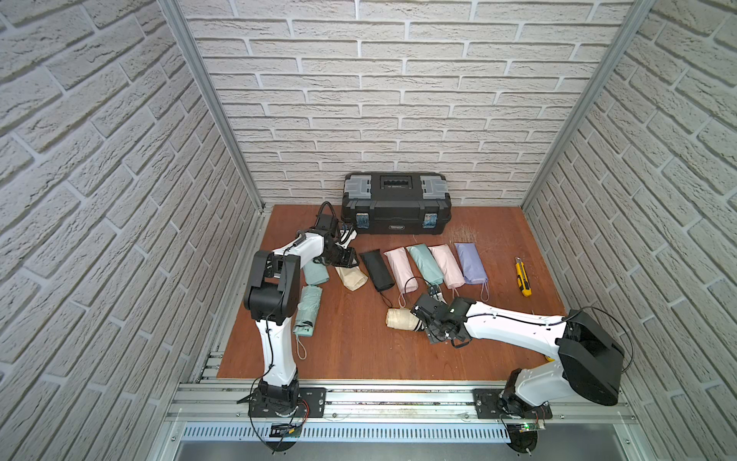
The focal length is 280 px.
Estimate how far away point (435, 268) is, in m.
1.000
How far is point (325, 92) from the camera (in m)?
0.895
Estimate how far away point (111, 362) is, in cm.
57.4
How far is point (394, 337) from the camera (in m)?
0.871
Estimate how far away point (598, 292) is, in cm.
85.4
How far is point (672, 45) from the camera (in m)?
0.640
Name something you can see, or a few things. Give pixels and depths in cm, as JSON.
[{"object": "mint green folded umbrella", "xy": [310, 296], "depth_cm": 91.0}, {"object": "aluminium mounting rail", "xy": [356, 413], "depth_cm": 74.4}, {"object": "yellow utility knife", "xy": [523, 281], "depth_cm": 98.1}, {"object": "lavender sleeved umbrella", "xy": [473, 271], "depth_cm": 99.4}, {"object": "black sleeved umbrella", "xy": [374, 262], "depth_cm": 101.6}, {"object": "black plastic toolbox", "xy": [372, 203], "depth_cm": 99.9}]
